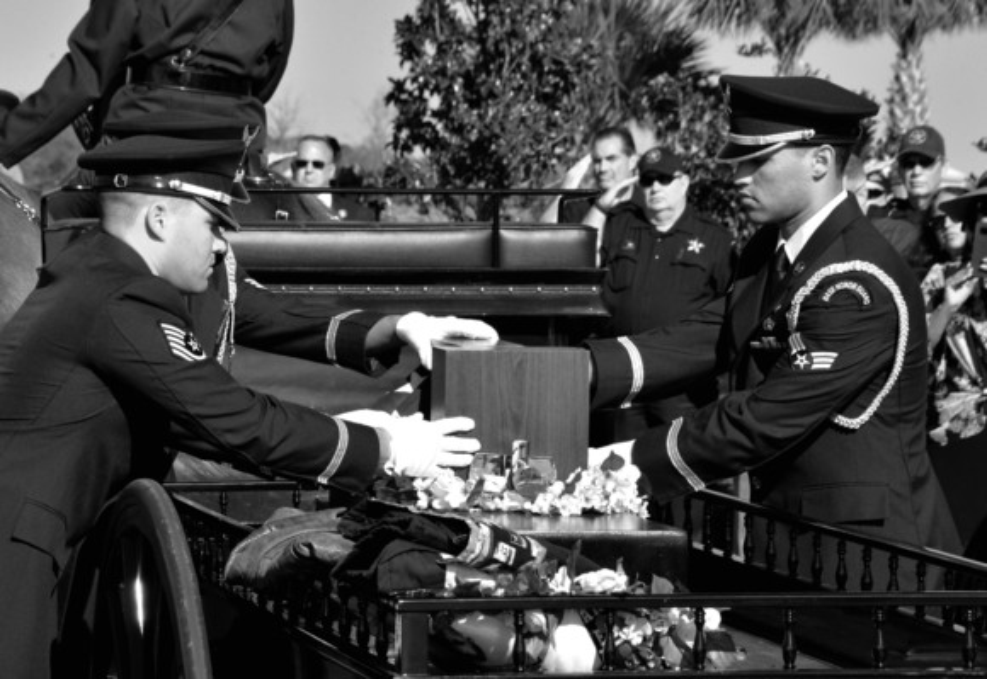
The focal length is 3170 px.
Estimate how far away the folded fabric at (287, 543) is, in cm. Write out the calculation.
Endpoints: (225, 581), (353, 542)
Physical span ≈ 25.6 cm
Apparent span = √((353 − 225)² + (581 − 542)²) = 134 px
Depth = focal length × physical span / apparent span = 3170 × 25.6 / 134 = 605.6 cm
